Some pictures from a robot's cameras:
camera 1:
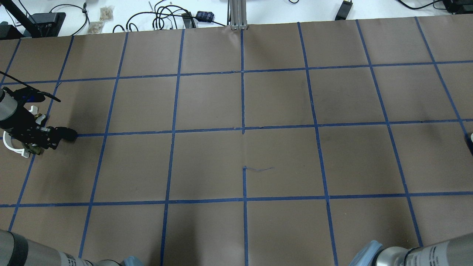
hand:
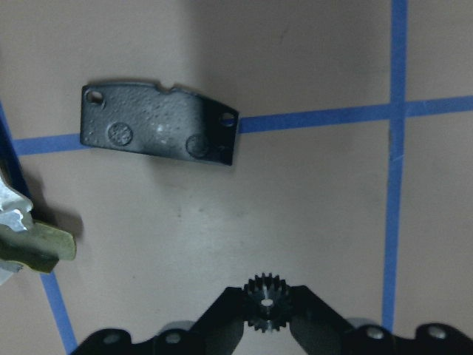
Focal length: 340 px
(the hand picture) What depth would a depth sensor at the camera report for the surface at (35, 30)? 18.6 cm
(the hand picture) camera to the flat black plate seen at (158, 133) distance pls 19.9 cm
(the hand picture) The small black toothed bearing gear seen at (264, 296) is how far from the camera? 14.1 cm
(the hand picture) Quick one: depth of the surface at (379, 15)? 19.9 cm
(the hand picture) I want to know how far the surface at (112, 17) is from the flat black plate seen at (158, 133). 6.7 cm
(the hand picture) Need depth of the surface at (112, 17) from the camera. 18.7 cm
